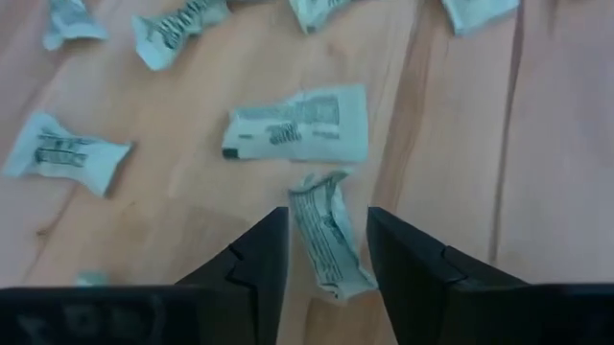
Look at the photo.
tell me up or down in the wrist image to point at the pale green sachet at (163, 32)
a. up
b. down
a.

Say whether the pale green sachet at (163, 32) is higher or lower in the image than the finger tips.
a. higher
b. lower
a.

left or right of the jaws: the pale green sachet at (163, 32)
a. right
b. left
b.

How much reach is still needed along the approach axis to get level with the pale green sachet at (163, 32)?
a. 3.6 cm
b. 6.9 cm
b.

